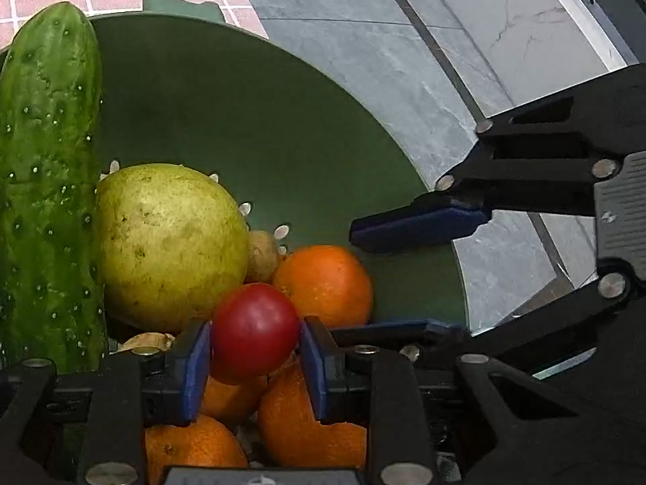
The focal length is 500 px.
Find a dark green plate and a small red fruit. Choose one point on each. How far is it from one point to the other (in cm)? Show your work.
Dark green plate: pixel (199, 93), depth ~ 20.9 cm
Small red fruit: pixel (256, 321), depth ~ 14.2 cm
Offset across the image ~ 8.5 cm
Depth offset = 20.9 - 14.2 = 6.7 cm
Straight-line distance = sqrt(offset across the image**2 + depth offset**2) = sqrt(8.5**2 + 6.7**2) = 10.8 cm
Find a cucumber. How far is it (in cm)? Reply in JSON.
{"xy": [47, 290], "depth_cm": 13.2}
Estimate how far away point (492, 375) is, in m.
0.09
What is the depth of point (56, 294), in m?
0.13
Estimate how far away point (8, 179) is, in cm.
12.9
